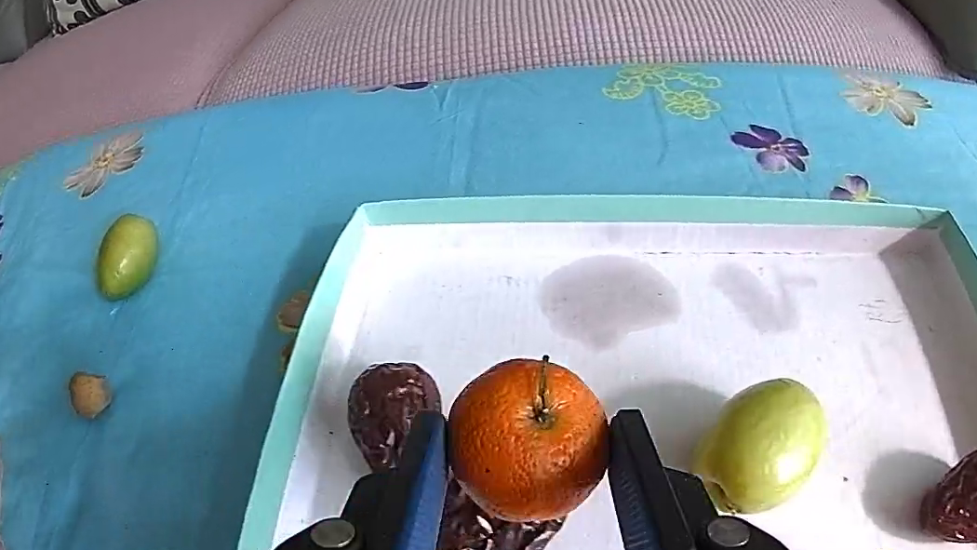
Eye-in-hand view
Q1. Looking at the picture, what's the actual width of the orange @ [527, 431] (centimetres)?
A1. 3.0

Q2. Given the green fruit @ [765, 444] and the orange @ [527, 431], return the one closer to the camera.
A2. orange

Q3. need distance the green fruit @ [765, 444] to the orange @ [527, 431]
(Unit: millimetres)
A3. 93

